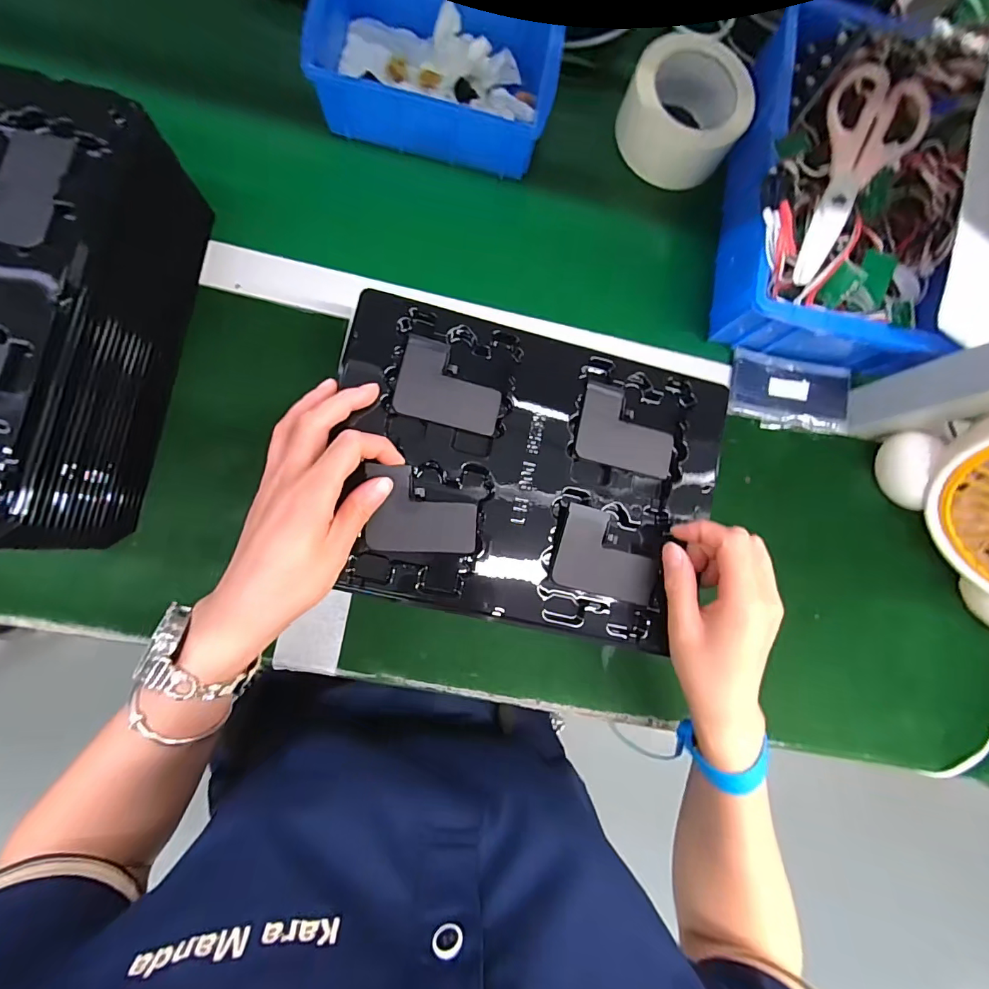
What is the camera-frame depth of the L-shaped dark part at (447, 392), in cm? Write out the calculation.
Opposite edges: (398, 373), (501, 400)
Actual size across the line of sight ≈ 7.8 cm
Apparent size = sqrt((501 - 398)^2 + (400 - 373)^2) = 106 px
Focal length ≈ 460 px
Distance = focal length * actual size / apparent size = 460 * 7.8 / 106 = 33.8 cm
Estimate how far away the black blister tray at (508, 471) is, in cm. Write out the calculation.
Opposite edges: (337, 376), (720, 456)
Actual size across the line of sight ≈ 28.5 cm
Apparent size = sqrt((720 - 337)^2 + (456 - 376)^2) = 391 px
Distance = focal length * actual size / apparent size = 460 * 28.5 / 391 = 33.5 cm
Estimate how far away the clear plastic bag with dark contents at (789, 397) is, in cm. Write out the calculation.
Opposite edges: (729, 384), (847, 406)
Actual size across the line of sight ≈ 11.3 cm
Apparent size = sqrt((847 - 729)^2 + (406 - 384)^2) = 120 px
Distance = focal length * actual size / apparent size = 460 * 11.3 / 120 = 43.3 cm
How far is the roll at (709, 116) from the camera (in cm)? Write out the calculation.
Opposite edges: (682, 31), (682, 191)
Actual size across the line of sight ≈ 15.3 cm
Apparent size = 191 - 31 = 160 px
Distance = focal length * actual size / apparent size = 460 * 15.3 / 160 = 44.0 cm
